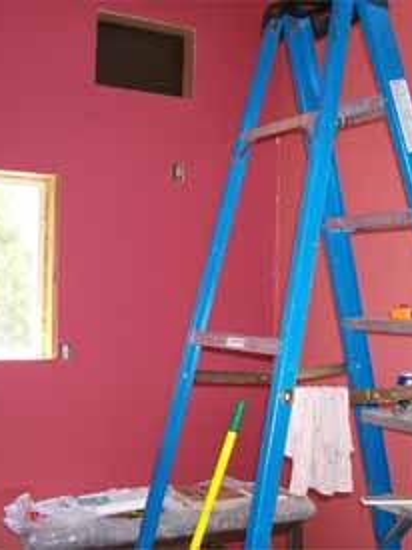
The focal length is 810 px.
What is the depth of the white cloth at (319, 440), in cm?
281.1
